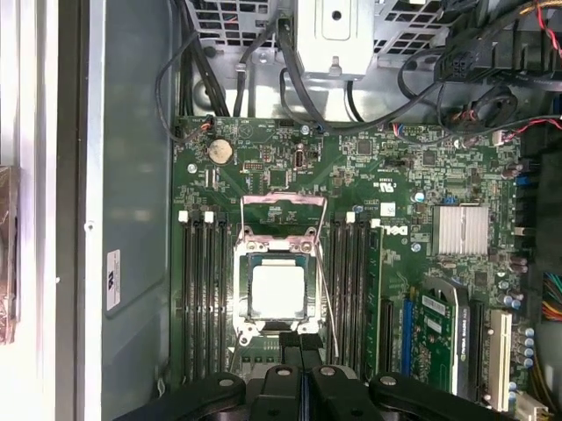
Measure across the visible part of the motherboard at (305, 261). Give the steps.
True size: about 31.0 cm
Edges: (172, 256), (523, 270)
Size in the image = sqrt((523 - 172)^2 + (270 - 256)^2) = 351 px
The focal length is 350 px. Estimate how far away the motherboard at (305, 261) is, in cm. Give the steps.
Distance = focal length * true size / size in the image = 350 * 31.0 / 351 = 30.9 cm
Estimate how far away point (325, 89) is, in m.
0.32
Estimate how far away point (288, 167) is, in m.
0.30
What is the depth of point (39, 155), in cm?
31.2
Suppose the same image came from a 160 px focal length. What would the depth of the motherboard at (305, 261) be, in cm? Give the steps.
Distance = focal length * true size / size in the image = 160 * 31.0 / 351 = 14.1 cm
